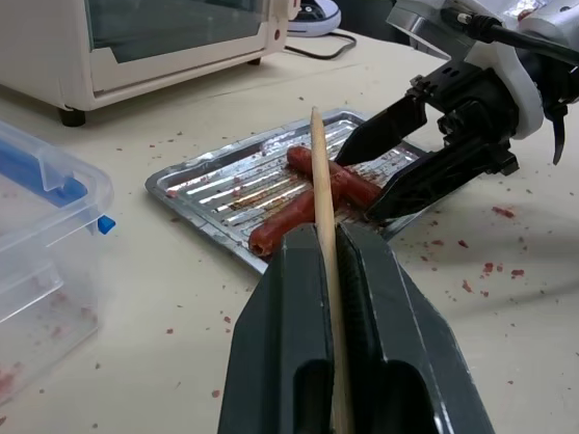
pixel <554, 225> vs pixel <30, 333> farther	pixel <554, 225>
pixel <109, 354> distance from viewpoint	0.159 m
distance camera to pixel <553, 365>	0.181 m
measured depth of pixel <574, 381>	0.174 m
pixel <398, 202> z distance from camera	0.246 m
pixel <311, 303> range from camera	0.065 m
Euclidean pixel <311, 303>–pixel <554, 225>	0.288 m
